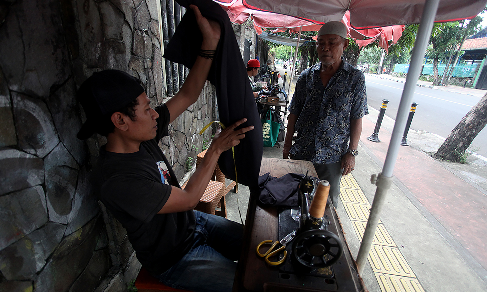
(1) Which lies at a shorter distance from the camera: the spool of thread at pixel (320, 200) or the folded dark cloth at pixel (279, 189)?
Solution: The spool of thread.
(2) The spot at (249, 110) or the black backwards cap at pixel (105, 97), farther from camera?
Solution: The spot at (249, 110).
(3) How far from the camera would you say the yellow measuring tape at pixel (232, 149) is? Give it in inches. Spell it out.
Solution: Forty-two inches.
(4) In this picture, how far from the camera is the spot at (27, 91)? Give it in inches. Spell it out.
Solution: Thirty-four inches.
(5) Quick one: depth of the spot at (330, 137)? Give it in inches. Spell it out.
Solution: Sixty-five inches.
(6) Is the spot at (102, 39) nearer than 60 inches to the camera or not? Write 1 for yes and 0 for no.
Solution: 1
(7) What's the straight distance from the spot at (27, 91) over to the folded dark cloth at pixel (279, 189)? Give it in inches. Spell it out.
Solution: Thirty-eight inches.
